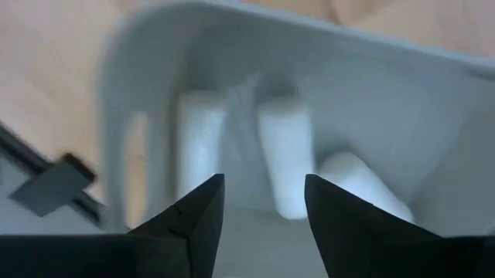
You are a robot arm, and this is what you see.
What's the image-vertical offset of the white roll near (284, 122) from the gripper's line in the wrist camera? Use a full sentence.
On the wrist cam picture, the white roll near (284, 122) is away from where the fingers aim, vertically, by 0.014 metres up.

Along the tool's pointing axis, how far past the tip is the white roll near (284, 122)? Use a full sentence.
Along where the gripper points, the separation between its tips and the white roll near (284, 122) is 0.045 metres.

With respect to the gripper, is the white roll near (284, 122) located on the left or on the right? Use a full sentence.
From the hand's current position, the white roll near (284, 122) is to the right.

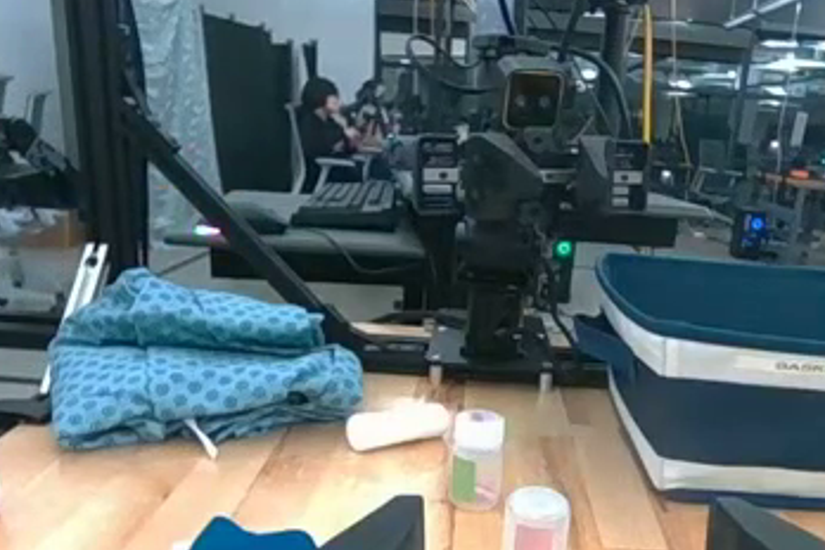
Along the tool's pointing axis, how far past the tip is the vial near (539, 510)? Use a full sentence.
Along where the gripper points, the separation between its tips and the vial near (539, 510) is 0.247 metres.

